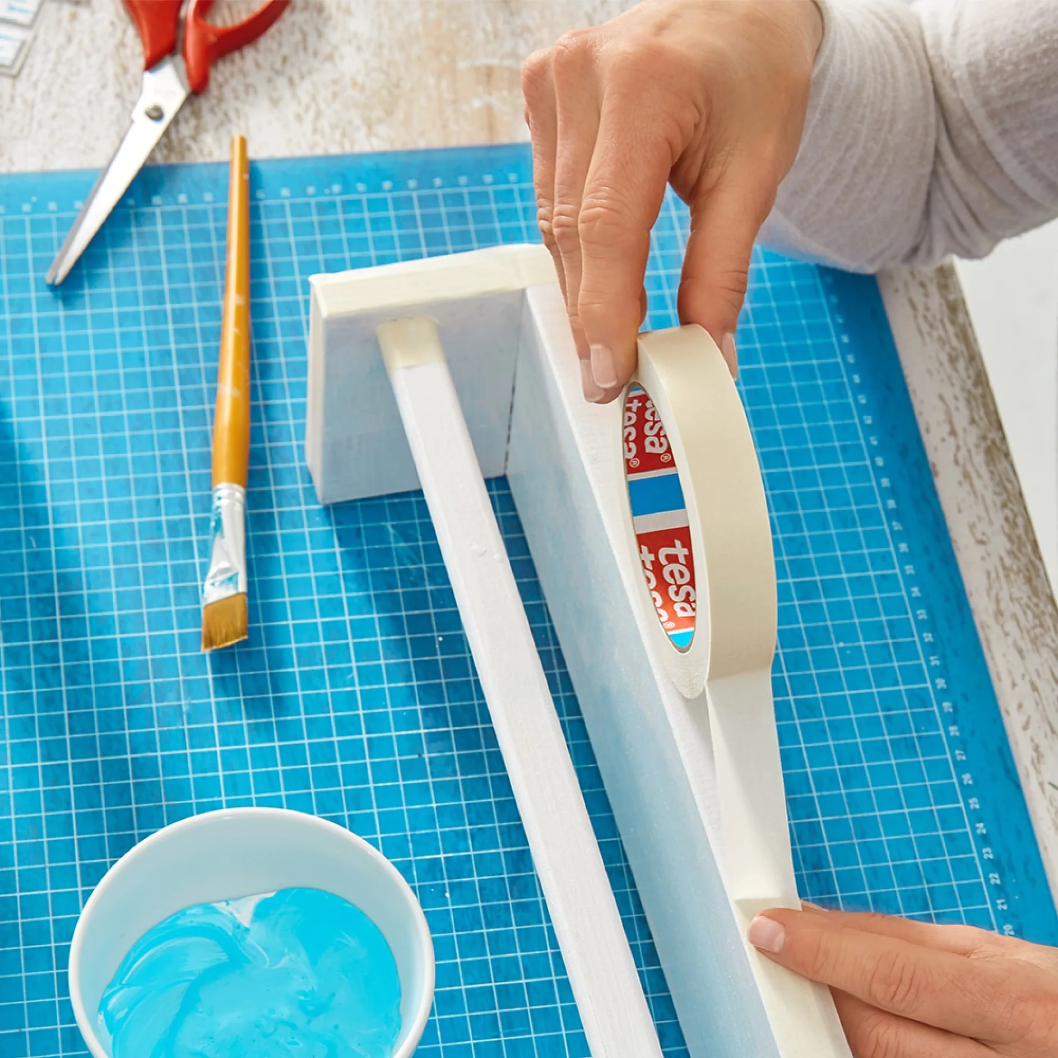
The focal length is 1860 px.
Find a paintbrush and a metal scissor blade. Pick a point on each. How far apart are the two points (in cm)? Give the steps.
Paintbrush: pixel (232, 423), depth ~ 70.9 cm
Metal scissor blade: pixel (125, 159), depth ~ 76.2 cm
Gap in the image plane ~ 12.3 cm
Depth gap = 76.2 - 70.9 = 5.3 cm
Total distance = sqrt(gap in the image plane**2 + depth gap**2) = sqrt(12.3**2 + 5.3**2) = 13.4 cm
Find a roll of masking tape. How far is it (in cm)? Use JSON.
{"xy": [699, 510], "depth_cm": 52.5}
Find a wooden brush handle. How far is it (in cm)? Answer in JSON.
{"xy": [235, 332], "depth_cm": 73.0}
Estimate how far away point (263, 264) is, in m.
0.768
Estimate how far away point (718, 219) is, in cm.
57.8
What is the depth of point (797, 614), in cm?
71.9
